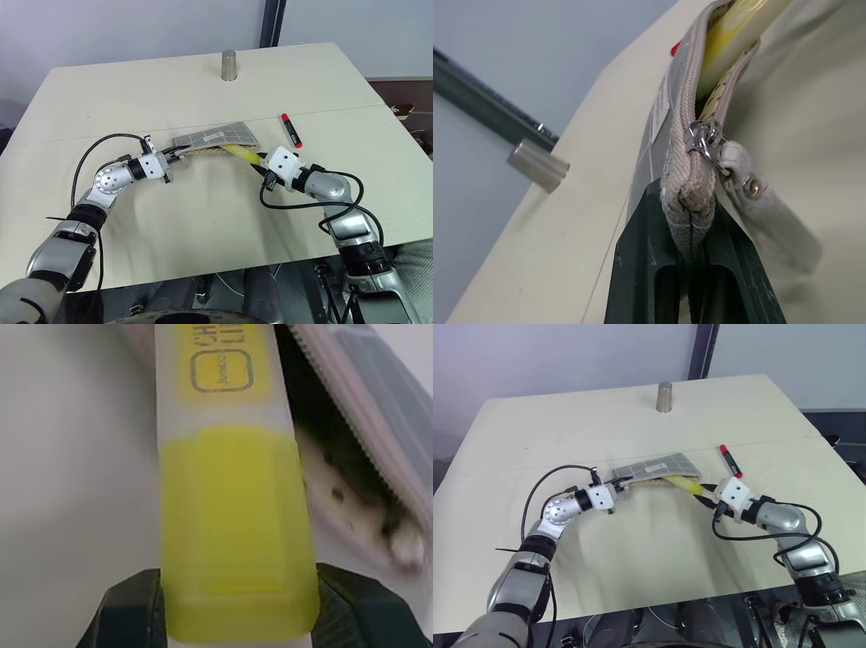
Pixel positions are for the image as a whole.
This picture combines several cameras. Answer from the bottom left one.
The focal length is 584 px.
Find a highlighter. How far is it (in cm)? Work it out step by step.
Location: (221, 453)
Edge pixels: (157, 428), (291, 419)
Apparent size = √((291 - 157)² + (428 - 419)²) = 134 px
Real size ≈ 2.5 cm
Distance = focal length · real size / apparent size = 584 · 2.5 / 134 = 10.9 cm
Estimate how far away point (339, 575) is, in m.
0.089
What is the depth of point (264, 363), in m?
0.113
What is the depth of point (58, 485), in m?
0.161
